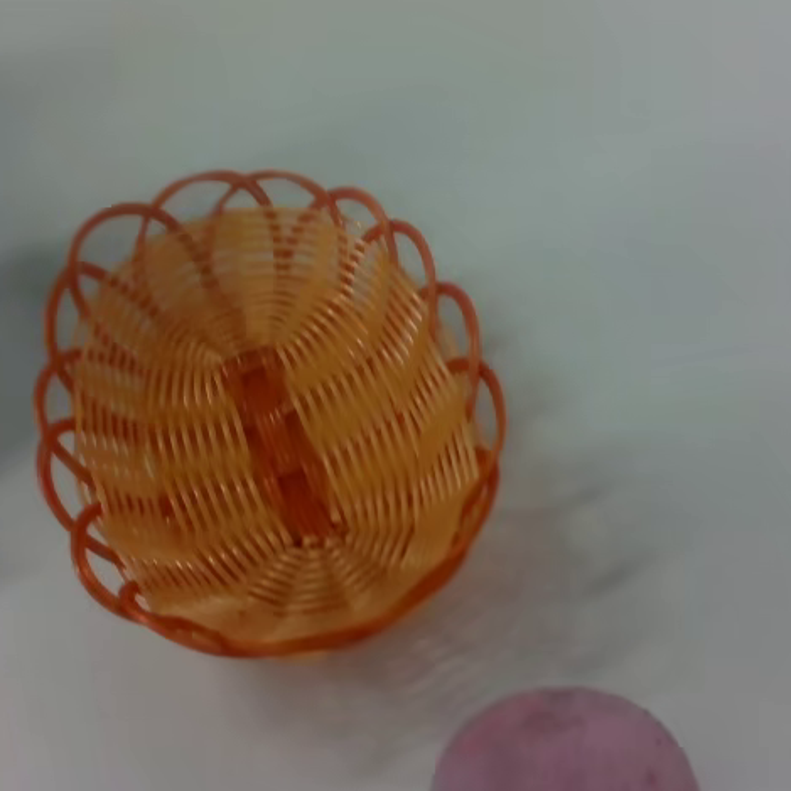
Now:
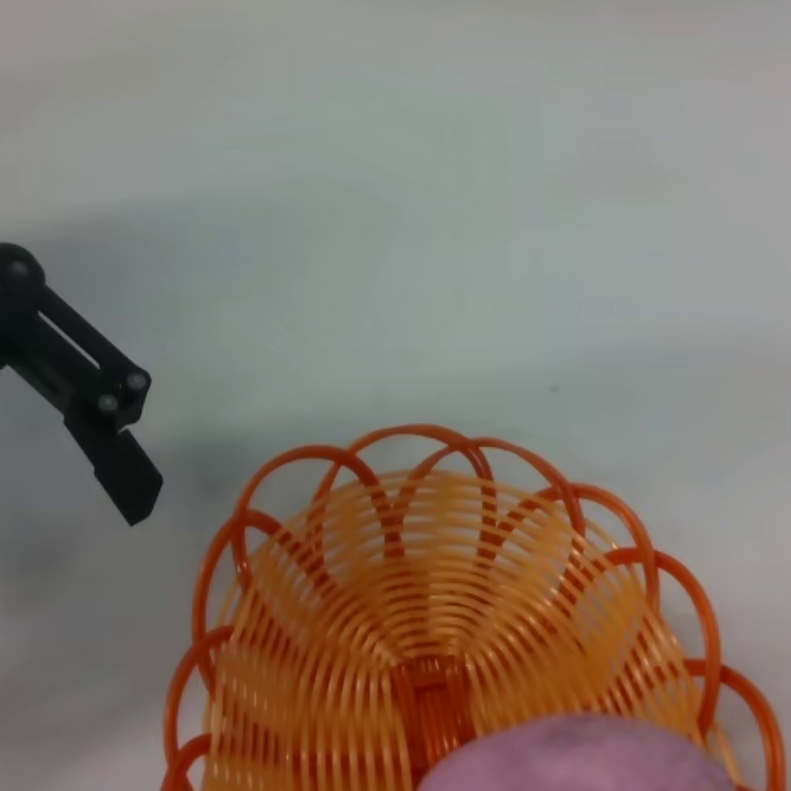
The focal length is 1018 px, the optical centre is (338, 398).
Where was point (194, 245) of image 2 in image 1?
[16, 93]
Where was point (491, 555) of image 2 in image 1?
[286, 267]
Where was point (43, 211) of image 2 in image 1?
out of view
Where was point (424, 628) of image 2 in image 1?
[242, 332]
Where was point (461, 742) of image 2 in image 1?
[280, 407]
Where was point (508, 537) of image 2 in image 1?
[295, 249]
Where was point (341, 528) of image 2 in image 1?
[162, 271]
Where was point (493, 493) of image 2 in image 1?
[274, 216]
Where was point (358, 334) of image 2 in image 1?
[169, 136]
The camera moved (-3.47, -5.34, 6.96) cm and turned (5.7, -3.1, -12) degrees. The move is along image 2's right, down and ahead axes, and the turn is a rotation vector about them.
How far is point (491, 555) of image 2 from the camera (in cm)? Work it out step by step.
Same point in image 1: (286, 267)
Lens distortion: small
Corrected for the turn = (286, 267) rotated by (-5.7, 3.1, 12) degrees = (359, 366)
Shift in y = 366 - 555 = -189 px
Pixels from centre = 366 - 398 = -32 px
Depth = (focal length * move down - pixels from centre * move ahead) / shift = (1018 * (-5.34) - (-32) * 6.96) / (-189) = (-5436.12 - (-222.72)) / (-189) = -5213.4 / (-189) = 27.6 cm
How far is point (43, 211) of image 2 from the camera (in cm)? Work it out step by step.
Same point in image 1: out of view, so can't triangulate
Estimated depth ≈ 44.0 cm
